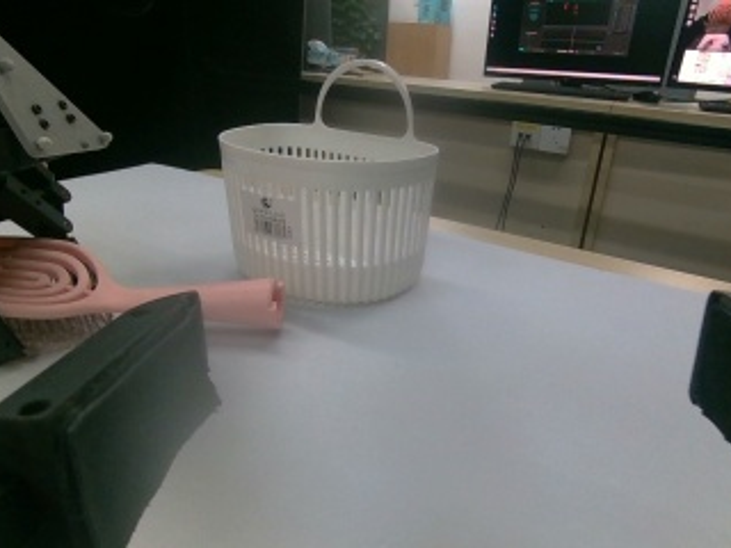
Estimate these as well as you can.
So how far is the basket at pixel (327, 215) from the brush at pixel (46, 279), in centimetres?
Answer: 16.4 cm.
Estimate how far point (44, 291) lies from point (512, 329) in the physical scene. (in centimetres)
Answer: 27.8 cm.
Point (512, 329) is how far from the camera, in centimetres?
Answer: 31.9 cm.
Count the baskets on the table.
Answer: Just one
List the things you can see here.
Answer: A white basket, a pink hairbrush, a white table, dark gripper fingers, monitors and a wall socket are in view.
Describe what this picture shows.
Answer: A white slotted basket and a pink hairbrush sit on a white tabletop between dark gripper fingers, with monitors on a desk in the background.
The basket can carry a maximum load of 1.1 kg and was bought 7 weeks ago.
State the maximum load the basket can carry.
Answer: The basket can carry a maximum load of 1.1 kg.
